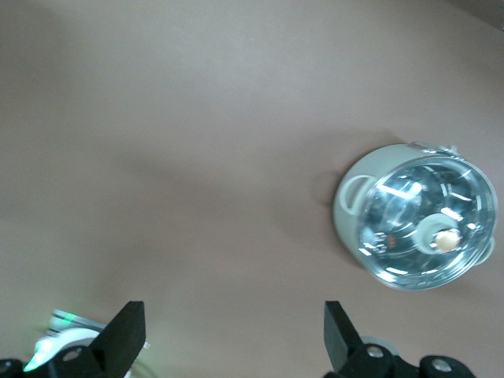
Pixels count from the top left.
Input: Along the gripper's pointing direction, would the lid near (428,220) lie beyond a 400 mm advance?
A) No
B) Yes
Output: A)
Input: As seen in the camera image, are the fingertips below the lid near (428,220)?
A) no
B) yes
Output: B)
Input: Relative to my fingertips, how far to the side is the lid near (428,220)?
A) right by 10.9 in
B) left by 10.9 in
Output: A)
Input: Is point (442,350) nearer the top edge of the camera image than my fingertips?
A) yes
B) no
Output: B)
